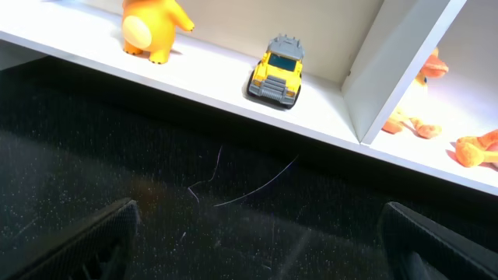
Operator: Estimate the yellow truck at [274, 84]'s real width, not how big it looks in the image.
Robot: around 5.3 centimeters
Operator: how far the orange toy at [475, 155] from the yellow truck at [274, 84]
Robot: around 26.7 centimeters
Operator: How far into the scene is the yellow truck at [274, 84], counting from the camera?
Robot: around 29.3 centimeters
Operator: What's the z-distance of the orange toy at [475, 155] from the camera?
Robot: around 31.2 centimeters
